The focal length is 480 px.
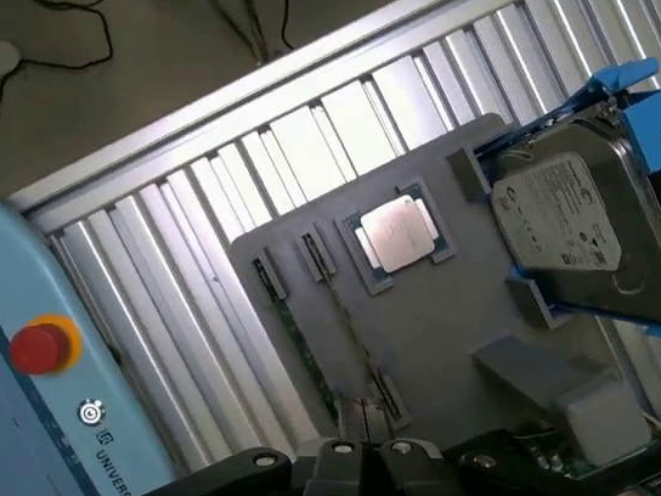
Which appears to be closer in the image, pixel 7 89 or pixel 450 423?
pixel 450 423

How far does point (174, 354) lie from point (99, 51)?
1.106 metres

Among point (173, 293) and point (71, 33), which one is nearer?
point (173, 293)

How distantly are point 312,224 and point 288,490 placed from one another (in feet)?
0.708

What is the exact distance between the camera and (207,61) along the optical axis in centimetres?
117.1

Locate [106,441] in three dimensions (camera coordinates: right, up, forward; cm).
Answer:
(-14.1, -12.2, 29.2)

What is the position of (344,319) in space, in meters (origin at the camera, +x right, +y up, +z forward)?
(0.010, -0.049, 0.328)

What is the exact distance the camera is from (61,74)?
117.4 cm

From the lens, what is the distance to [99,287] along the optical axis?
0.332 m

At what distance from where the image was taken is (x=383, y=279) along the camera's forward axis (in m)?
0.320

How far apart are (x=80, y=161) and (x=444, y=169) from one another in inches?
9.84

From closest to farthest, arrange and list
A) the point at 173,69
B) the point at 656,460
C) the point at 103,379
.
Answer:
the point at 103,379 → the point at 656,460 → the point at 173,69

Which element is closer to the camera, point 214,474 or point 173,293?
point 214,474

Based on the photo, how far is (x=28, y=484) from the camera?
29.6cm

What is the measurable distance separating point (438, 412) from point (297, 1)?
3.628 feet

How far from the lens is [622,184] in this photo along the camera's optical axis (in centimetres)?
19.2

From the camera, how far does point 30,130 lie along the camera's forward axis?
1175 millimetres

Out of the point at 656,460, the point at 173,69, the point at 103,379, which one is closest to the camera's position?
the point at 103,379

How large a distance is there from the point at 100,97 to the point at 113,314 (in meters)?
1.024

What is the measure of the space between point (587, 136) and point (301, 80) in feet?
0.655

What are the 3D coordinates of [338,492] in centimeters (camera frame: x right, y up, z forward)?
(0.1, -4.5, 8.6)

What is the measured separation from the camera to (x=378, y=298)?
328mm

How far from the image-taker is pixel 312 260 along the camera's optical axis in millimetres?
305
